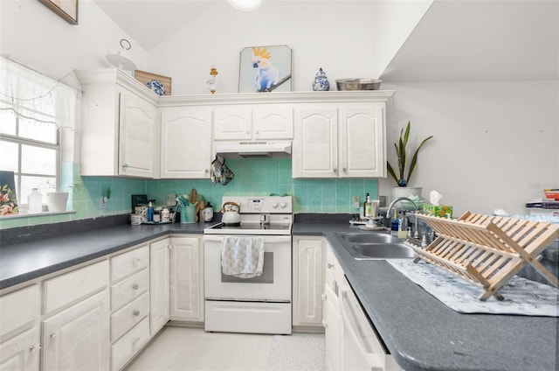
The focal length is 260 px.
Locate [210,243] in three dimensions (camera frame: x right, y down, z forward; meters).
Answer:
(-0.59, 0.50, 2.24)

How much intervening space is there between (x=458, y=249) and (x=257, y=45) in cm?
282

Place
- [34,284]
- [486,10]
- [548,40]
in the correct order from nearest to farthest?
[34,284] < [486,10] < [548,40]

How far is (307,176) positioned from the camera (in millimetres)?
2525

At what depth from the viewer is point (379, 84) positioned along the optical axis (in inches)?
100

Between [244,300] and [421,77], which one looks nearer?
[244,300]

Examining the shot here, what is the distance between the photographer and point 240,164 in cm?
287

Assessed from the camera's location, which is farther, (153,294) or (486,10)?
(153,294)

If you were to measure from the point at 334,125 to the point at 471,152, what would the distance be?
1.48 metres

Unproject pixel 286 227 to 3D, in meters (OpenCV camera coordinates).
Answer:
(0.07, 0.40, 2.44)

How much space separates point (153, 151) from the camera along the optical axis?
2.58 meters

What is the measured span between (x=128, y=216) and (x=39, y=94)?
4.25 ft

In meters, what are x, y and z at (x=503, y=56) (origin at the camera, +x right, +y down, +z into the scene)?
(1.87, -1.08, 2.18)

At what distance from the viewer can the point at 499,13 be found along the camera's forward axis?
5.38ft

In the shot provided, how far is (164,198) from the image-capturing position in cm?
294

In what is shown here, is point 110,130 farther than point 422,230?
Yes

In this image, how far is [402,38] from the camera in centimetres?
203

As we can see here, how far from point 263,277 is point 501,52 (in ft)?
8.79

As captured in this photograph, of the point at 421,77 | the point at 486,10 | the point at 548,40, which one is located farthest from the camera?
the point at 421,77

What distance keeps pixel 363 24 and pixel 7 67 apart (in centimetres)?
303

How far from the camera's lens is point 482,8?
1.59 m

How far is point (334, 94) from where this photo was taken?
8.16 feet

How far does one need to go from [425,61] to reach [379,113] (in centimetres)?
55
